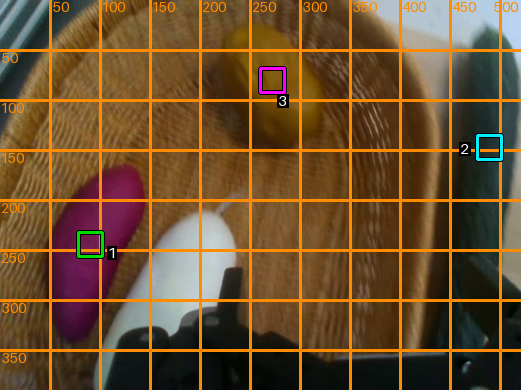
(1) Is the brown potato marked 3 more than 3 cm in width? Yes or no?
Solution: Yes
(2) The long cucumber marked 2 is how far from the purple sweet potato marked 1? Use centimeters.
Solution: Approx. 27.1 cm
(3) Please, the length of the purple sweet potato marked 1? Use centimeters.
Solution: Approx. 10.9 cm
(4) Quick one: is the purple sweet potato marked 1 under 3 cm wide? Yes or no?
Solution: No
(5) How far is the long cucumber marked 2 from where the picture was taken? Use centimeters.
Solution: Approx. 33.8 cm
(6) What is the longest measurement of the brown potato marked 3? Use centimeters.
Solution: Approx. 9.1 cm
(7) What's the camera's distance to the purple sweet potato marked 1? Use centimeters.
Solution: Approx. 30.6 cm
